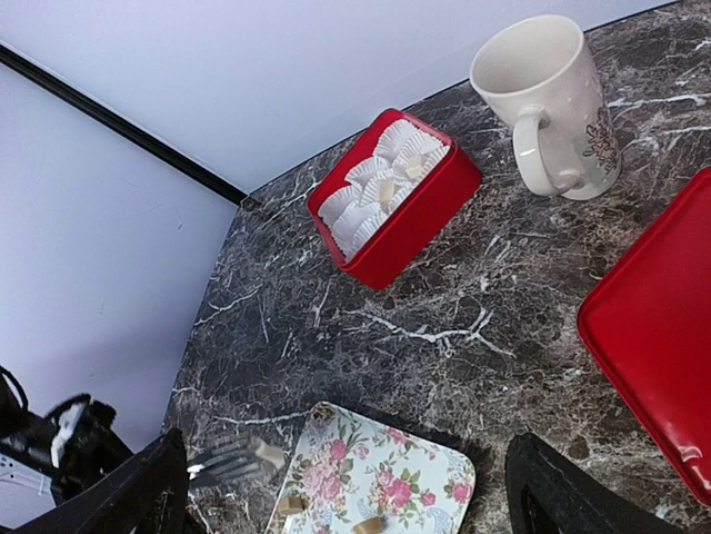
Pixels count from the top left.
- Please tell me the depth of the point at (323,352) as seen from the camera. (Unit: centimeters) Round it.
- The distance between the lens and the point at (323,352) is 46 cm.
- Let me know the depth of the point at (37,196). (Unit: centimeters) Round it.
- The photo places the point at (37,196) at a depth of 66 cm.
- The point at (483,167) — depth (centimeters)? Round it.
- The estimated depth of the point at (483,167) from the camera is 39 cm.
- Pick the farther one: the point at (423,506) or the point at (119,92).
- When the point at (423,506) and the point at (119,92) are compared by camera distance, the farther is the point at (119,92).
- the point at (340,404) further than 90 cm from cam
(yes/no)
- No
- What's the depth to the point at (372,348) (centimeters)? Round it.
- The camera is separated from the point at (372,348) by 40 cm.
